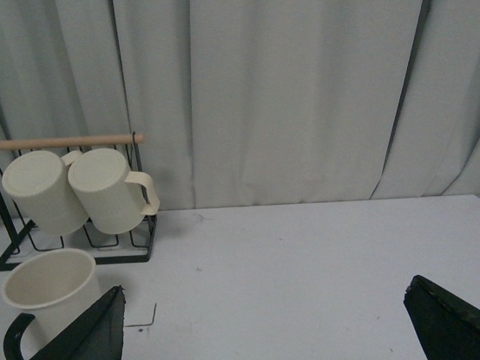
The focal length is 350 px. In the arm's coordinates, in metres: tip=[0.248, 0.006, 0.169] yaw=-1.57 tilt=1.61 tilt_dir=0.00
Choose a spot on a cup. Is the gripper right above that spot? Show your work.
Cup: pixel (50, 289)
Where the gripper would land: below the image
Gap right in the image ≈ -0.223 m
Gap up in the image ≈ 0.245 m
Image right, in the arm's axes = (cos(yaw), sin(yaw)) = (cos(-1.57), sin(-1.57)) = (0.001, -1.000)
Image up, in the arm's axes = (-sin(yaw), cos(yaw)) = (1.000, 0.001)
Move = gap right · image right + gap up · image up = -0.223 · (0.001, -1.000) + 0.245 · (1.000, 0.001) = (0.245, 0.223) m
Target = tip + move = (0.248, 0.006) + (0.245, 0.223) = (0.493, 0.229) m
Distance to move = √(0.245² + 0.223²) = 0.331 m
Lined up (within 0.02 m)? 0.331 ≥ 0.02, so no
